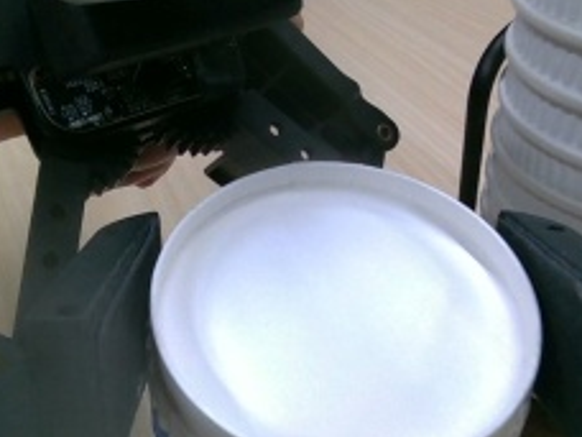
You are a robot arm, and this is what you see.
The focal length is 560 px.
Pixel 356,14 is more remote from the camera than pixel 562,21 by 36.1 centimeters.
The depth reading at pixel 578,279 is 7.8 centimeters.
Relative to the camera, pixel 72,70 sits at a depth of 9.3 centimeters.
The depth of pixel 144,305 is 8.3 centimeters.
